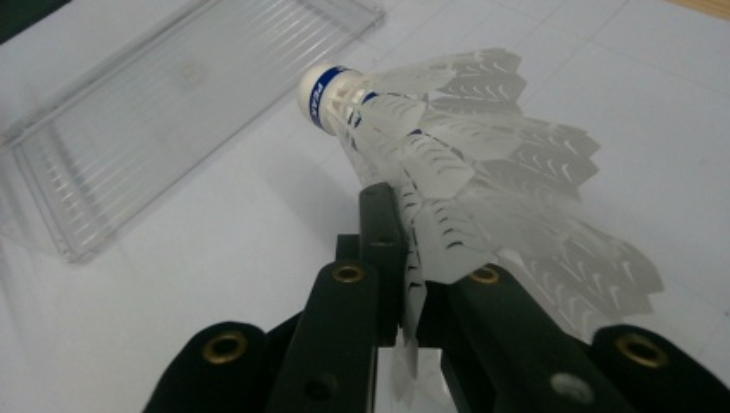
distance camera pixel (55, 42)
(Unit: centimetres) 32
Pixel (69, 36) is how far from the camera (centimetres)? 32
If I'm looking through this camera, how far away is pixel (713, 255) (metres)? 0.16
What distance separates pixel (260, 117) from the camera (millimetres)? 238
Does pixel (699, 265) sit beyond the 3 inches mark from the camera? yes
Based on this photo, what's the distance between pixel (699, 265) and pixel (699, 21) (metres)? 0.15
